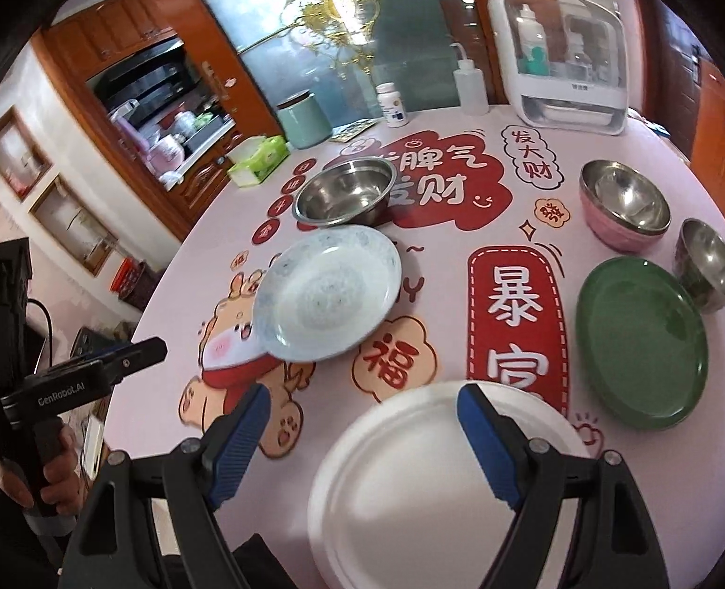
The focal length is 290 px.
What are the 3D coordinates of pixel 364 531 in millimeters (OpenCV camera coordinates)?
(1, 193, 175)

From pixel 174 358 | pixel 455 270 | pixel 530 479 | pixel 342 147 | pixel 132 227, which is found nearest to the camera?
pixel 530 479

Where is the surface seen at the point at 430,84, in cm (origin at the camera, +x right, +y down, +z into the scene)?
(16.3, -51.3, 54.6)

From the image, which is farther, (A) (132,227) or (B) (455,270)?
(A) (132,227)

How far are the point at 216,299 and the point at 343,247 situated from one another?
0.226m

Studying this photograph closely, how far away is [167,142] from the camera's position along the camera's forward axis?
1.118 metres

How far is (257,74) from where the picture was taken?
0.579 metres

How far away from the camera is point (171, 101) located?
55.19 inches

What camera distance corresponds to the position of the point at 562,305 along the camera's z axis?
0.227 m

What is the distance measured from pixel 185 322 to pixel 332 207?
0.307 m

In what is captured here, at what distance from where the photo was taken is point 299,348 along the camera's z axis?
0.289 m

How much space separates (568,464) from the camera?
0.194 feet

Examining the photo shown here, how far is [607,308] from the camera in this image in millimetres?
196

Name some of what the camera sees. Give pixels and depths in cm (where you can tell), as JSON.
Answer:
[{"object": "white plate", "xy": [433, 493], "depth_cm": 17.9}, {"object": "patterned plate", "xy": [328, 291], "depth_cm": 32.9}, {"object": "green plate", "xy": [642, 343]}, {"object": "pink bowl", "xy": [623, 207]}, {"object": "small steel bowl", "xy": [705, 263]}]

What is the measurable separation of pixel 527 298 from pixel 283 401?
0.266 m

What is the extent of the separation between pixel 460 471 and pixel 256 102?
2.980 ft

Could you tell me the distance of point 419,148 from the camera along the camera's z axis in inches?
18.28

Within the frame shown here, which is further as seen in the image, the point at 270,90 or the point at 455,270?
the point at 270,90
